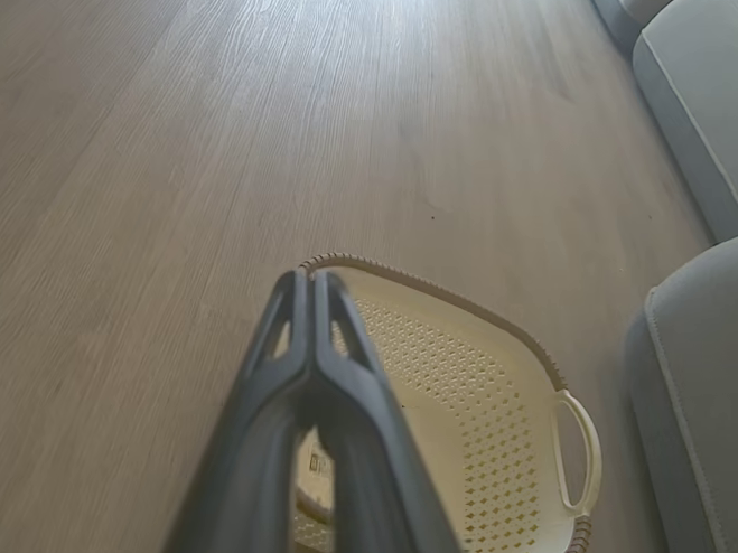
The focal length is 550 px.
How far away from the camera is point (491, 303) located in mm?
791

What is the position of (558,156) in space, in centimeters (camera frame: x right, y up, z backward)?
(38.6, 25.0, -113.4)

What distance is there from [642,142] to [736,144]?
220 mm

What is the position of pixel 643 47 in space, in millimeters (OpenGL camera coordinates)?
(775, 650, -1534)

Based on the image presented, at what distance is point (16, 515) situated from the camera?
405 millimetres

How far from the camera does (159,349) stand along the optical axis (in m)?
0.526

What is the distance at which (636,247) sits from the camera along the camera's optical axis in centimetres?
107.4

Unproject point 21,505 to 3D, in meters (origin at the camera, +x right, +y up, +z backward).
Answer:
(-0.266, -0.176, -0.410)

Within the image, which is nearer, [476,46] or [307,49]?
[307,49]

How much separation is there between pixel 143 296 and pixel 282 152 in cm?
30.8

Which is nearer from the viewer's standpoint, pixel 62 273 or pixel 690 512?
pixel 62 273

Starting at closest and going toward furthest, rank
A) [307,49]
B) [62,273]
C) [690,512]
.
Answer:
1. [62,273]
2. [690,512]
3. [307,49]

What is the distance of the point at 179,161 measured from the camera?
2.169 ft

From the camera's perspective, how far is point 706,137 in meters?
1.259

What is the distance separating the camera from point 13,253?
50.6 cm

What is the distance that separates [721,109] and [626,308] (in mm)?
640

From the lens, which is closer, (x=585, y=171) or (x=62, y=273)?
(x=62, y=273)

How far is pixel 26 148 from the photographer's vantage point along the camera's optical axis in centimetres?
56.9

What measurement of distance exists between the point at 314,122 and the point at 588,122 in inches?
30.47

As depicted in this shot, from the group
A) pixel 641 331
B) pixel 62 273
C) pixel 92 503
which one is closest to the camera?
pixel 92 503

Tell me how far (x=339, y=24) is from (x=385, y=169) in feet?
1.264

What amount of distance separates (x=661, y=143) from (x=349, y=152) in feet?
3.231

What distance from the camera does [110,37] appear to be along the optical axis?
2.352 feet
